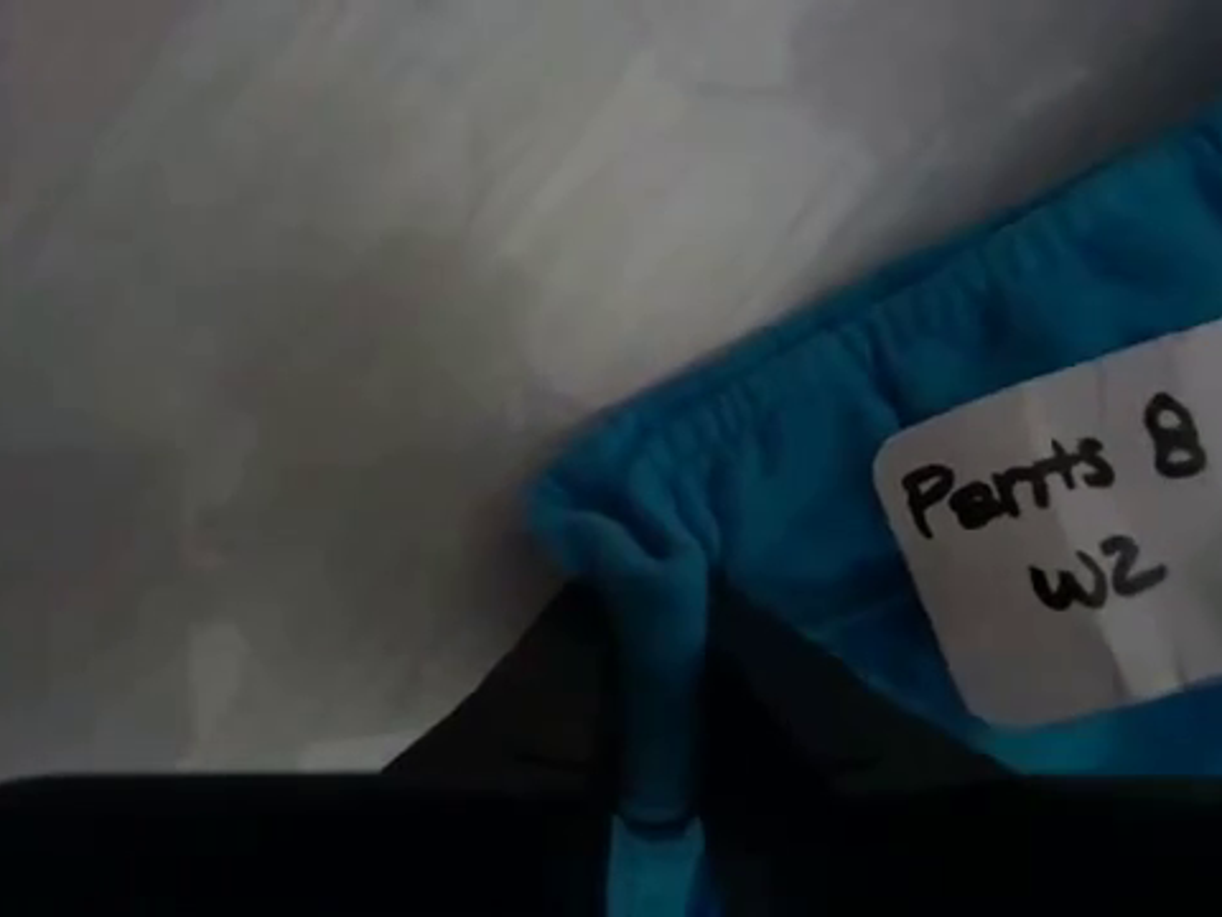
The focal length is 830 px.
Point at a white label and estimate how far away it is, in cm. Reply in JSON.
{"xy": [1131, 497], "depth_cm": 9.5}
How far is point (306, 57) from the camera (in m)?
0.089
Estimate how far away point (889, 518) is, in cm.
10.2
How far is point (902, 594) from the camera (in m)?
0.104
